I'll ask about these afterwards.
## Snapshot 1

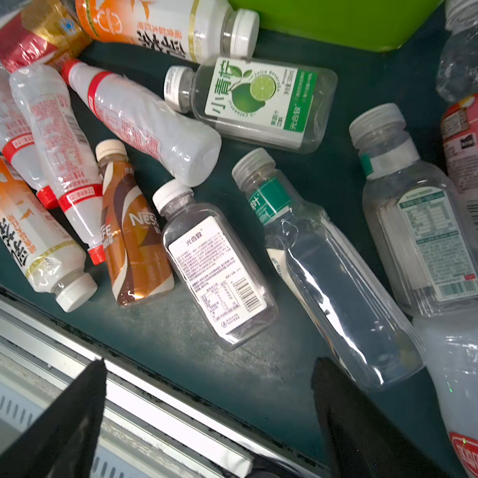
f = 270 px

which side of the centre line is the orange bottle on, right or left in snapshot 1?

left

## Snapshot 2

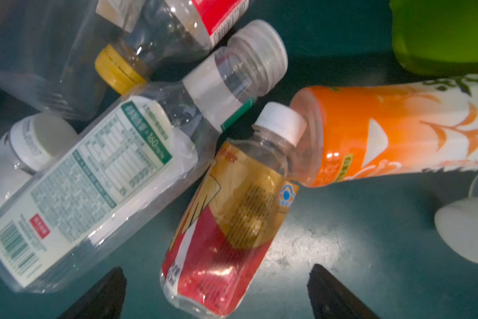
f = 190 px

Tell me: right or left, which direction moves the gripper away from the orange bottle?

left

